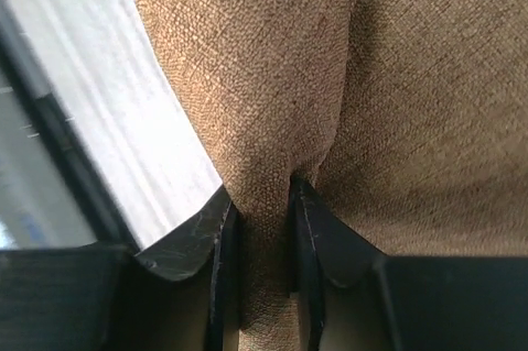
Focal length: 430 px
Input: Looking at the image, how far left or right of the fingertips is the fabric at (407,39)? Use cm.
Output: 3.6 to the right
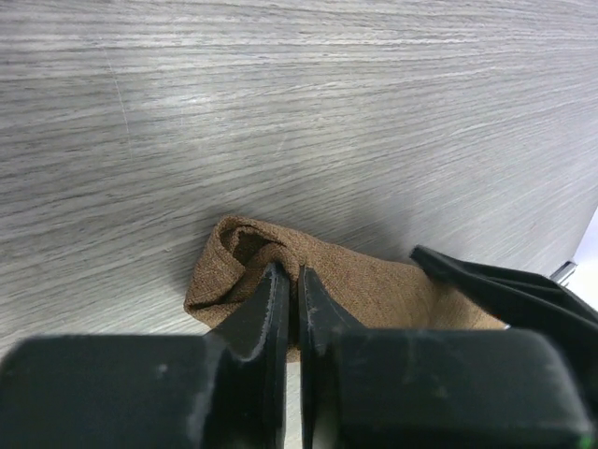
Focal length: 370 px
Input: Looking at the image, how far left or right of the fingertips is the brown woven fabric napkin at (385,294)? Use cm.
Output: 4.7 to the right
